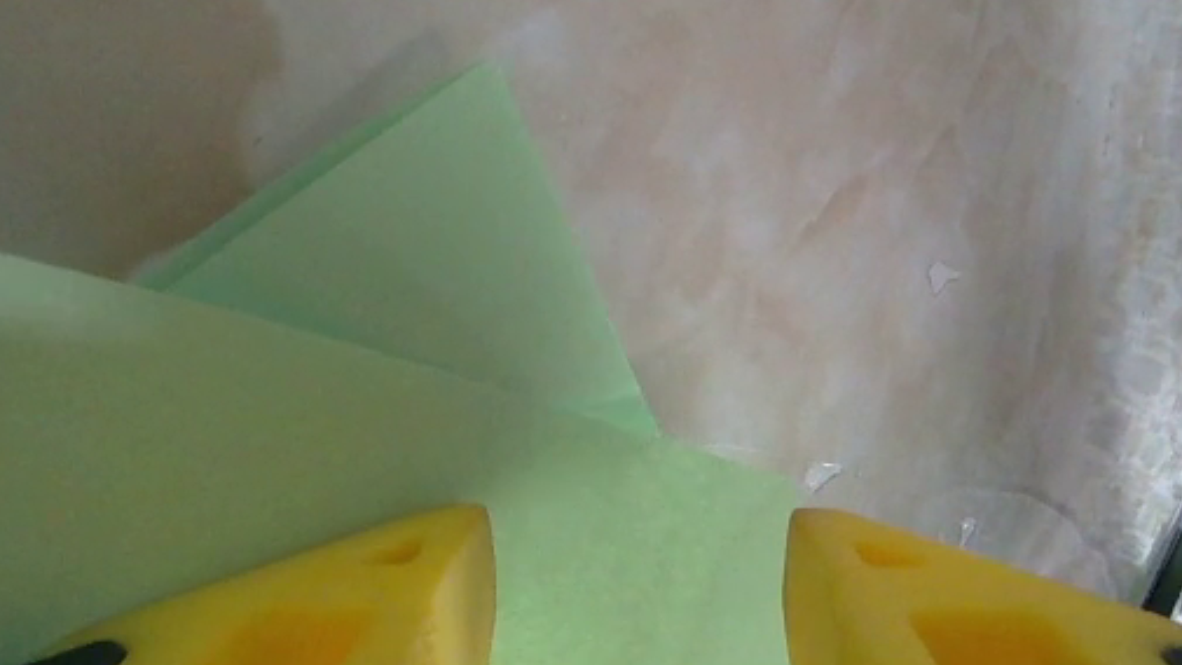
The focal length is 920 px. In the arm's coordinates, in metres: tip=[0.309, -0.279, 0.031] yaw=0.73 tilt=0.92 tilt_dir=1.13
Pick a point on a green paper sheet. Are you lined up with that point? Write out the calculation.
Green paper sheet: at (420, 242)
Spot straight below the gripper: (541, 511)
Gap right in the picture ≈ -0.014 m
Gap up in the picture ≈ 0.033 m
Picture right, in the arm's axes = (cos(yaw), sin(yaw)) = (cos(0.73), sin(0.73)) = (0.745, 0.667)
Picture up, in the arm's axes = (-sin(yaw), cos(yaw)) = (-0.667, 0.745)
Move = gap right × picture right + gap up × picture up = -0.014 × (0.745, 0.667) + 0.033 × (-0.667, 0.745) = (-0.032, 0.015) m
Target = tip + move = (0.309, -0.279) + (-0.032, 0.015) = (0.277, -0.264) m
Distance to move = √((-0.032)² + 0.015²) = 0.035 m
Lined up (within 0.02 m)? 0.035 ≥ 0.02, so no
